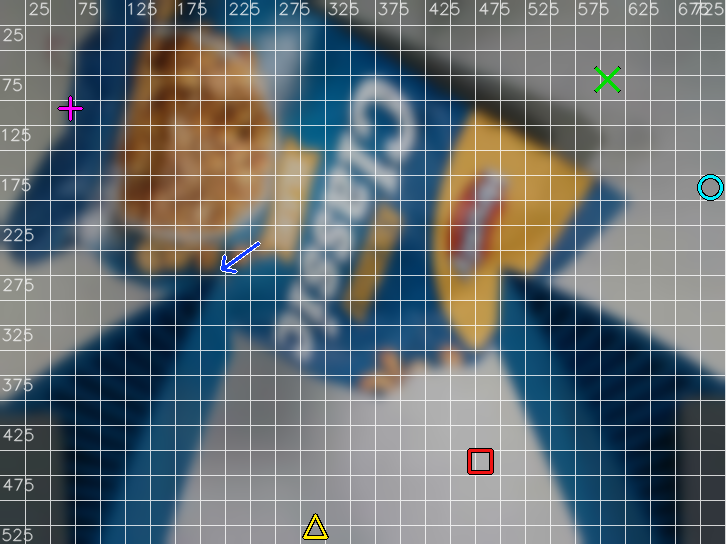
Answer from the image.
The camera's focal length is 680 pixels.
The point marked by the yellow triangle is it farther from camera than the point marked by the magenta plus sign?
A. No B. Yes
B. Yes
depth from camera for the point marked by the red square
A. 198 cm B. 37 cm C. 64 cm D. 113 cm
B. 37 cm
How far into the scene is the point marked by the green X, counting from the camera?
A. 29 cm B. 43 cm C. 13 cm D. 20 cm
A. 29 cm
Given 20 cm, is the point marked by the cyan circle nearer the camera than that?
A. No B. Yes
A. No
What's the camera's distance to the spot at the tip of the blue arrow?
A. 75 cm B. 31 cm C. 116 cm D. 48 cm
B. 31 cm
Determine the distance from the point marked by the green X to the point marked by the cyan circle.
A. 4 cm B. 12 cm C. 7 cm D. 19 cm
C. 7 cm
